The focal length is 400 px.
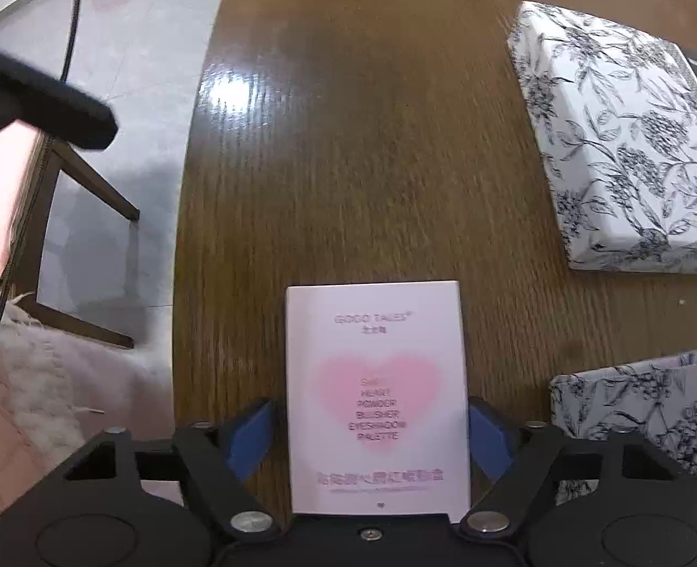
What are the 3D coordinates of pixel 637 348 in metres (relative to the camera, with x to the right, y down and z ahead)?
(0.137, 0.028, 0.153)

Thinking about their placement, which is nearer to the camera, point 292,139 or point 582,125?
point 582,125

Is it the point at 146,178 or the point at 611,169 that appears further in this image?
the point at 146,178

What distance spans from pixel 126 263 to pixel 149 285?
122 mm

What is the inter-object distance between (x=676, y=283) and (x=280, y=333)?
20.0 centimetres

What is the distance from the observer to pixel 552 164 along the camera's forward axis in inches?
6.45

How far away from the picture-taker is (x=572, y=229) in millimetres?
151

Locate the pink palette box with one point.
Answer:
[377,400]

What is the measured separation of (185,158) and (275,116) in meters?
0.05

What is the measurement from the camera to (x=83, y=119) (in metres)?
0.11

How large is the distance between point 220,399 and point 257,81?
0.513 feet

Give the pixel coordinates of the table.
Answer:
[352, 166]

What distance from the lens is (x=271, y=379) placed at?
0.503 feet

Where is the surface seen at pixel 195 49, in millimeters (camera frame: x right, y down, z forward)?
(-608, -935, 1317)

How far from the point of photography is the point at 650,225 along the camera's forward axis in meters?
0.13

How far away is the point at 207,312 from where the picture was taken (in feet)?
0.53

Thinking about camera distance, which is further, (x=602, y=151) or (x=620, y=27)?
(x=620, y=27)

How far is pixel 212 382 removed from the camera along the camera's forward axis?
15.3cm

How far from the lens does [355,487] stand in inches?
4.40
